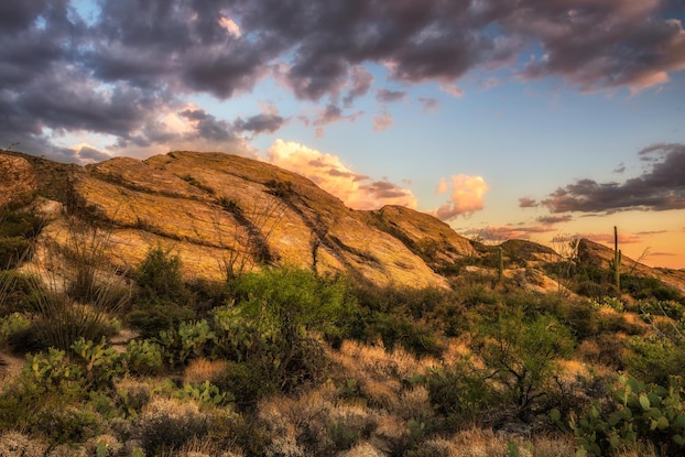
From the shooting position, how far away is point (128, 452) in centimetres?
614

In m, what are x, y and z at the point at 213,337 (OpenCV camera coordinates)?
(-3.34, 2.81, 11.13)

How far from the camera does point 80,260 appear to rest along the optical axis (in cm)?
1204

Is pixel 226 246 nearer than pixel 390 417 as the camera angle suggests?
No

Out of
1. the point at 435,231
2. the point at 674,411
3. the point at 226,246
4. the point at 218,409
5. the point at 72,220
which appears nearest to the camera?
the point at 674,411

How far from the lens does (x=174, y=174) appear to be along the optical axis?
27.4m

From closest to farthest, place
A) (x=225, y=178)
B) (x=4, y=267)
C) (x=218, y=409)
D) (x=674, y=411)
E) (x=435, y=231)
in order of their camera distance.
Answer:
(x=674, y=411), (x=218, y=409), (x=4, y=267), (x=225, y=178), (x=435, y=231)

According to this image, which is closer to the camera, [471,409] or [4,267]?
[471,409]

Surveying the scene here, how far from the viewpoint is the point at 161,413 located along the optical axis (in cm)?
700

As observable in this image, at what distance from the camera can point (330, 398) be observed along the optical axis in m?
9.29

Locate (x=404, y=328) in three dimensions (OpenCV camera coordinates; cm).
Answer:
(218, 352, 1513)

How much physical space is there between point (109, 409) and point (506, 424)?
282 inches

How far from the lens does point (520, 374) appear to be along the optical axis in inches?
362

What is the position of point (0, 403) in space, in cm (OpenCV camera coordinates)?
(-465, 238, 587)

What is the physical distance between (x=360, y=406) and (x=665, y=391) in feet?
17.5

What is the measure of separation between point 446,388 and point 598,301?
77.0 feet

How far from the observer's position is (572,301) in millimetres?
23896

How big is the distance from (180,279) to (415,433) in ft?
40.1

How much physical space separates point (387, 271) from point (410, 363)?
15.1 meters

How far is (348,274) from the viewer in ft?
79.2

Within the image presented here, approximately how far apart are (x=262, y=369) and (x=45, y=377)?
4.07m

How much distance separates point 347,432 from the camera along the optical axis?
735 centimetres

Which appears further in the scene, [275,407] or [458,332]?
[458,332]
